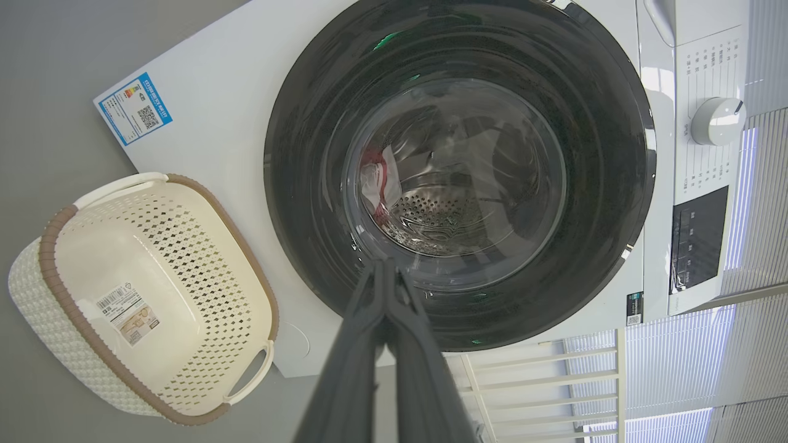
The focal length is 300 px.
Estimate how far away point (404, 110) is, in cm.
36.2
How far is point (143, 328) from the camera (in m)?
0.402
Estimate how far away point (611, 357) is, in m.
1.149
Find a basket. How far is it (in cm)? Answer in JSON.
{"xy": [140, 290], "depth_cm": 41.3}
